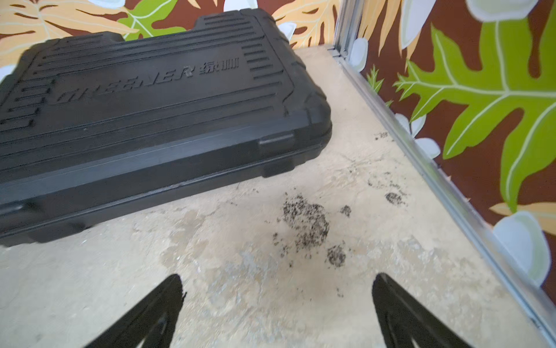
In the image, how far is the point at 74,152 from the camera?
17.4 centimetres

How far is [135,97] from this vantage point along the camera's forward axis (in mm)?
214

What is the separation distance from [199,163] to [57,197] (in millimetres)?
117

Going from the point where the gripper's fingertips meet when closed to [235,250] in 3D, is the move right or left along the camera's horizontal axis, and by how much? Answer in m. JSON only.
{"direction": "left", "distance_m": 0.043}

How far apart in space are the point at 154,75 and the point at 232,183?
154 millimetres

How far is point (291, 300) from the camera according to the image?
17.9 centimetres

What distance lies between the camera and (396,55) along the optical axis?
34.3 cm

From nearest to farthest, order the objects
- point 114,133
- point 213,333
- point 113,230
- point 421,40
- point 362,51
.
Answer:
1. point 213,333
2. point 114,133
3. point 113,230
4. point 421,40
5. point 362,51

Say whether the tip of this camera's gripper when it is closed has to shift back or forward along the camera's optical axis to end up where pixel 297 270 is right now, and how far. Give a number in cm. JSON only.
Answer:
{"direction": "forward", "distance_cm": 9.6}

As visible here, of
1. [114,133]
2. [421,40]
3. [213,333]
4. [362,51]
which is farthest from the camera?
[362,51]

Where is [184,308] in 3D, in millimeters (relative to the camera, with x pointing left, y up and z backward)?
(84, -114, -177)

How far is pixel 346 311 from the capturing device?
174 mm

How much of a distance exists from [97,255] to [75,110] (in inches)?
5.64

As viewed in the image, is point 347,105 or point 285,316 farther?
point 347,105

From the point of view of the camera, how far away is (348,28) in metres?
0.43

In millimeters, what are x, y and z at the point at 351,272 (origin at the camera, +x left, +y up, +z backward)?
(-73, -90, -190)

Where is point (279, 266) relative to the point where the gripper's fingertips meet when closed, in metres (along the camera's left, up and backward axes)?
(-0.002, -0.036, -0.099)

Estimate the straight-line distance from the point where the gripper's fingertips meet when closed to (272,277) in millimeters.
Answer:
103

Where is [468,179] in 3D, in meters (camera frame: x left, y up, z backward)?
(-0.264, -0.008, -0.267)

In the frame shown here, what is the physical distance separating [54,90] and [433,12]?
48.8 centimetres

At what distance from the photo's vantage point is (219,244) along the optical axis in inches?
8.09

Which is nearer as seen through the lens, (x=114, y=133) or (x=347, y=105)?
(x=114, y=133)

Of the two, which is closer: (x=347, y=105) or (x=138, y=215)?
(x=138, y=215)

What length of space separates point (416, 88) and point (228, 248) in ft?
1.18

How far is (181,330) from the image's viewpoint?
0.17 m

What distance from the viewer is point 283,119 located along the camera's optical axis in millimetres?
192

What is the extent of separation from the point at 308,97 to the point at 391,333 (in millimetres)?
183
